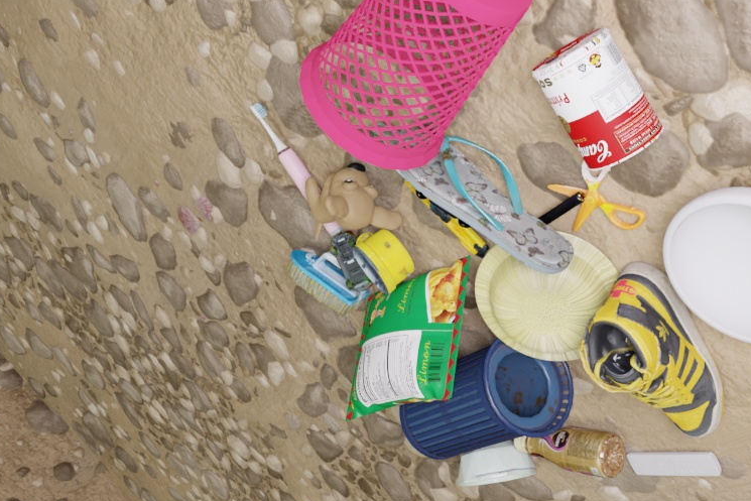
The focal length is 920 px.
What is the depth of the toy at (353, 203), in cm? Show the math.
Opposite edges: (312, 213), (400, 214)
Real size across the view: about 12.1 cm
Size in pixels = sqrt((400 - 312)^2 + (214 - 213)^2) = 88 px
Depth = focal length * real size / size in pixels = 920 * 12.1 / 88 = 126.5 cm
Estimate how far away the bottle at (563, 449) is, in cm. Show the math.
Opposite edges: (514, 440), (626, 458)
Real size across the view: about 15.6 cm
Size in pixels = sqrt((626 - 514)^2 + (458 - 440)^2) = 113 px
Depth = focal length * real size / size in pixels = 920 * 15.6 / 113 = 127.0 cm
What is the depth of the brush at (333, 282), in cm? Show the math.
Opposite edges: (294, 249), (354, 309)
Real size across the view: about 12.9 cm
Size in pixels = sqrt((354 - 294)^2 + (309 - 249)^2) = 85 px
Depth = focal length * real size / size in pixels = 920 * 12.9 / 85 = 139.6 cm
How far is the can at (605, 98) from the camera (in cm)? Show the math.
Opposite edges: (566, 45), (631, 157)
Real size across the view: about 13.0 cm
Size in pixels = sqrt((631 - 566)^2 + (157 - 45)^2) = 129 px
Depth = focal length * real size / size in pixels = 920 * 13.0 / 129 = 92.7 cm
